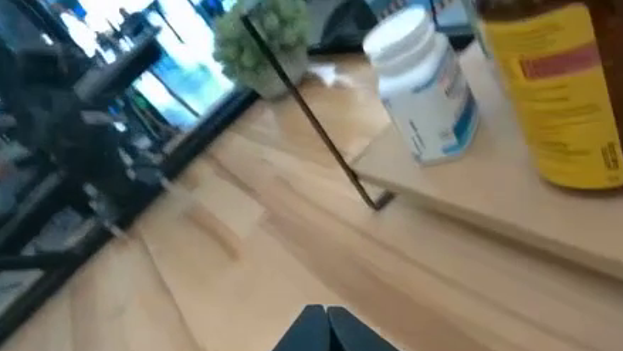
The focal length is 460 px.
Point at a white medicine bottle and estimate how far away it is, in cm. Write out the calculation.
Location: (423, 85)
Opposite edges: (394, 15), (452, 160)
Apparent size = √((452 - 394)² + (160 - 15)²) = 156 px
Real size ≈ 9.3 cm
Depth = focal length × real size / apparent size = 460 × 9.3 / 156 = 27.4 cm
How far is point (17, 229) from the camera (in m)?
0.98
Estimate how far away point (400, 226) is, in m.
0.34
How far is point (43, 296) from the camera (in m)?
0.71
